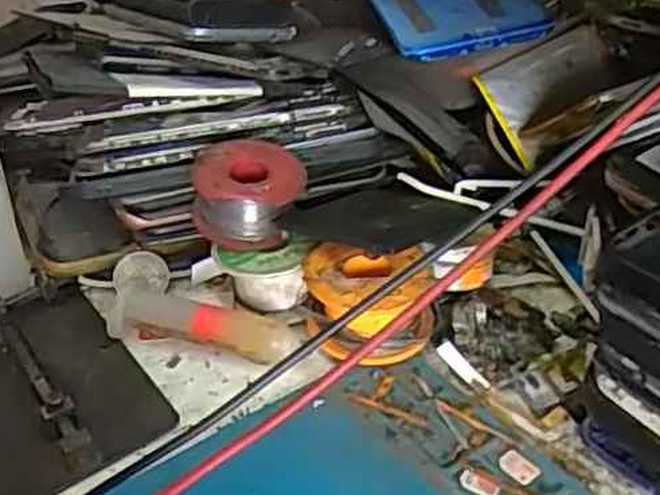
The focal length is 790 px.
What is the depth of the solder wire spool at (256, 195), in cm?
37.9
